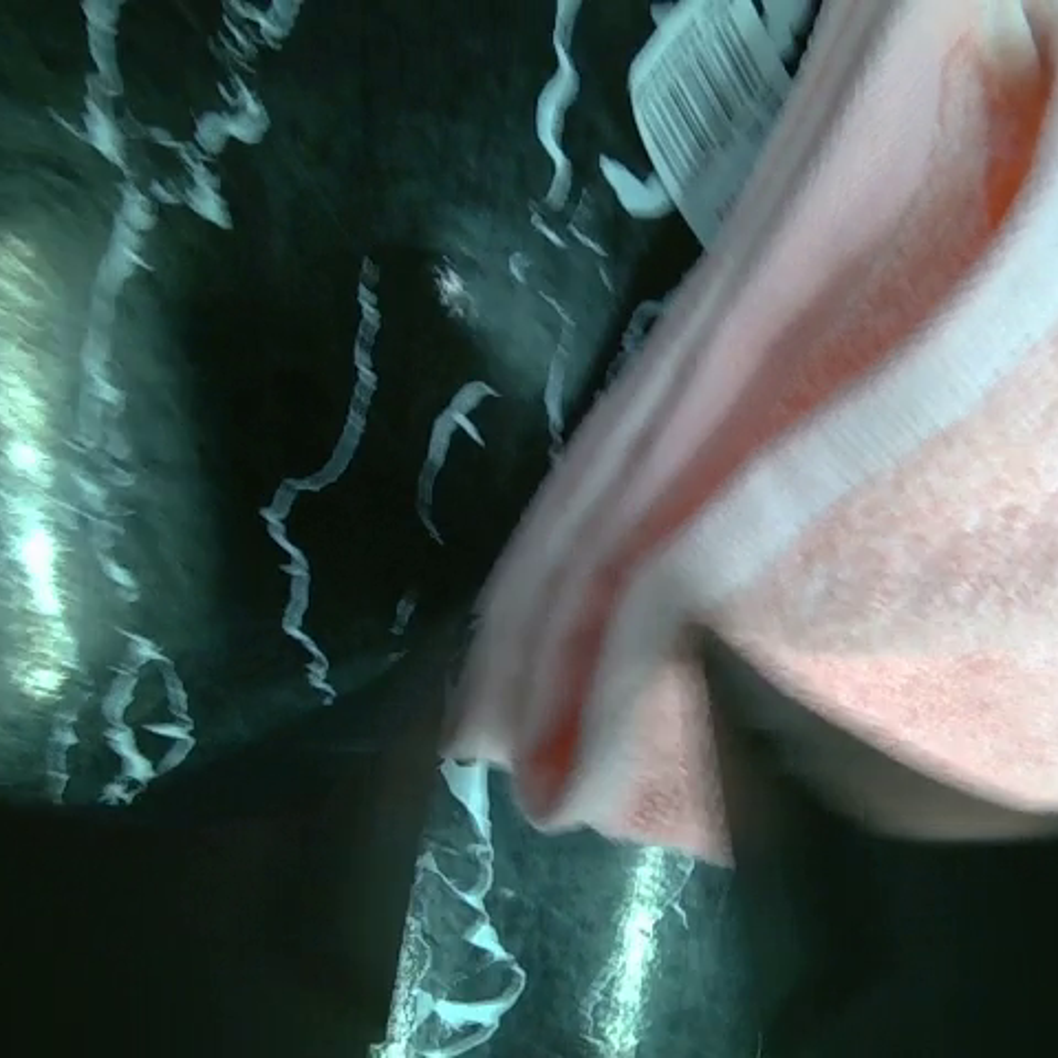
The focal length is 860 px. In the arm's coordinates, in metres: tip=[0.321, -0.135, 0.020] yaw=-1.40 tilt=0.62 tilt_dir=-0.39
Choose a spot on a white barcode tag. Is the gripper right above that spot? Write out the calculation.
White barcode tag: at (724, 89)
Where the gripper would land: (574, 648)
Gap right in the picture: about 0.028 m
Gap up in the picture: about 0.090 m
Picture right, in the arm's axes = (cos(yaw), sin(yaw)) = (cos(-1.40), sin(-1.40)) = (0.170, -0.985)
Picture up, in the arm's axes = (-sin(yaw), cos(yaw)) = (0.985, 0.170)
Move = gap right * picture right + gap up * picture up = 0.028 * (0.170, -0.985) + 0.090 * (0.985, 0.170) = (0.093, -0.012) m
Target = tip + move = (0.321, -0.135) + (0.093, -0.012) = (0.414, -0.147) m
Length of the move = sqrt(0.093^2 + (-0.012)^2) = 0.094 m
Lined up (within 0.02 m)? 0.094 >= 0.02, so no
